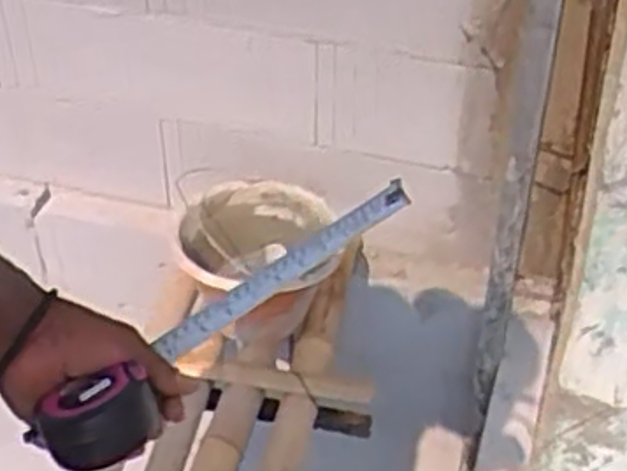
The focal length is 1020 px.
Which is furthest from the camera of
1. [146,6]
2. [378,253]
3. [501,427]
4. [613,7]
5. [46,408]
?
[378,253]

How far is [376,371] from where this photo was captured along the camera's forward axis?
200.6 centimetres

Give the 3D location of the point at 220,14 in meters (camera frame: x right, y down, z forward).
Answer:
(-0.153, -0.361, 1.685)

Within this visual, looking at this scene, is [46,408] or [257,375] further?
[257,375]

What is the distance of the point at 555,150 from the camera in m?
1.635

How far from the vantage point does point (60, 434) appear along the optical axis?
60.2 centimetres

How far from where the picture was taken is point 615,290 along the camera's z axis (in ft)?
6.252

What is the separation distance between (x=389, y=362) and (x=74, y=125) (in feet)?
2.484

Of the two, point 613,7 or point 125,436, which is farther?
point 613,7

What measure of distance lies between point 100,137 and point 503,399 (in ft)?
2.916

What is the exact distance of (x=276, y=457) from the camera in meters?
1.495

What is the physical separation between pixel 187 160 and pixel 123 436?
4.324ft

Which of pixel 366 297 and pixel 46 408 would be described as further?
pixel 366 297

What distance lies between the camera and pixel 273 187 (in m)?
1.672

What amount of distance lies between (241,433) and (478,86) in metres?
0.651

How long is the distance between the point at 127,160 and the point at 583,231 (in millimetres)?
847

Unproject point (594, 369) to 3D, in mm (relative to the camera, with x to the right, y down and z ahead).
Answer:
(561, 269, 2039)

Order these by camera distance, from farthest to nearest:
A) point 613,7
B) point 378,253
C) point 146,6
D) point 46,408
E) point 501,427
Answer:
point 378,253 > point 146,6 > point 501,427 > point 613,7 > point 46,408

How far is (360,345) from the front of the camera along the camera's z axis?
6.566 feet

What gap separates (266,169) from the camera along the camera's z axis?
183.2 cm

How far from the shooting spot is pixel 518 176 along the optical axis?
1.428 metres

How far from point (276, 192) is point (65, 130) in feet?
1.675

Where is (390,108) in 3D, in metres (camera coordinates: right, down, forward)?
(0.128, -0.210, 1.700)
